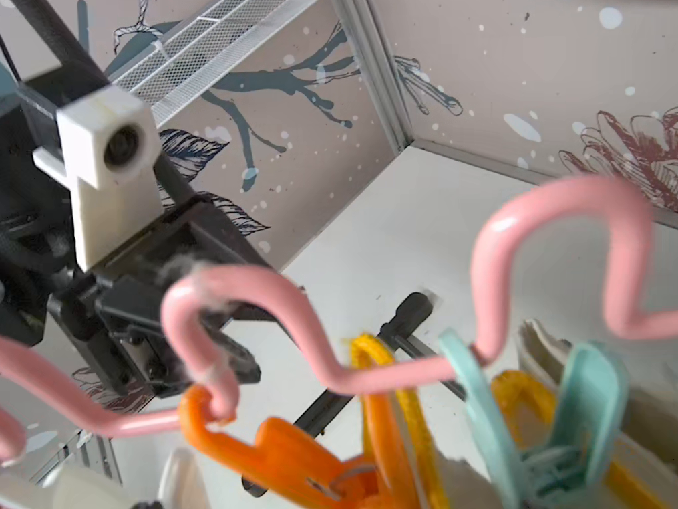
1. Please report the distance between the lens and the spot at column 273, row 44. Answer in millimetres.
723 mm
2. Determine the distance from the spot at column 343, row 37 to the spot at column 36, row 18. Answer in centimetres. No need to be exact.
60 cm
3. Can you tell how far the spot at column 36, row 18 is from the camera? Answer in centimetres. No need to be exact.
26 cm
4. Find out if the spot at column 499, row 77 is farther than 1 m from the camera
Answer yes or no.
No
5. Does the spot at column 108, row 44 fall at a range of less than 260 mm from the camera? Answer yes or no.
No
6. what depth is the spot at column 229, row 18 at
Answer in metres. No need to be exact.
0.61 m
